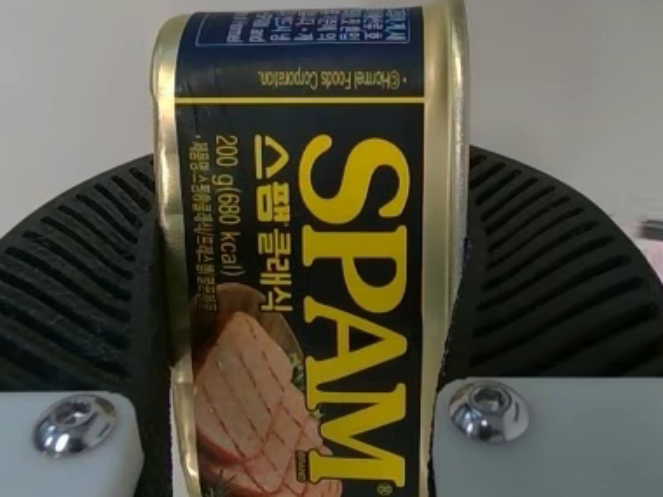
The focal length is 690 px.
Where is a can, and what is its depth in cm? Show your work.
Position in the image: (311, 138)
Opposite edges: (166, 251), (461, 251)
Size in the image = 461 - 166 = 295 px
Actual size ≈ 4.3 cm
Depth = focal length × actual size / size in the image = 690 × 4.3 / 295 = 10.1 cm
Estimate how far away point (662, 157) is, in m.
0.258
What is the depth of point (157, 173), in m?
0.098
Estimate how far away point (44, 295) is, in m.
0.084
